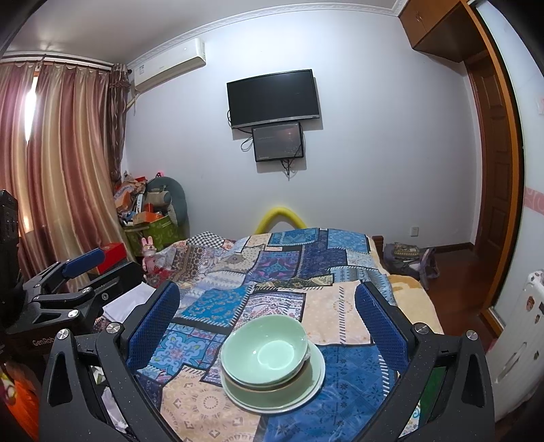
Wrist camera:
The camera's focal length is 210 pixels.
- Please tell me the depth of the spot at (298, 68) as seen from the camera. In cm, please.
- 139.2 cm.
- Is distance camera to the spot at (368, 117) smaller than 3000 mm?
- Yes.
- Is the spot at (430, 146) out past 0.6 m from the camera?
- Yes.
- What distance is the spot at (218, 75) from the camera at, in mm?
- 1527 mm.
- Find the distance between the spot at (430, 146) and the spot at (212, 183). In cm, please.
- 203.9 cm.
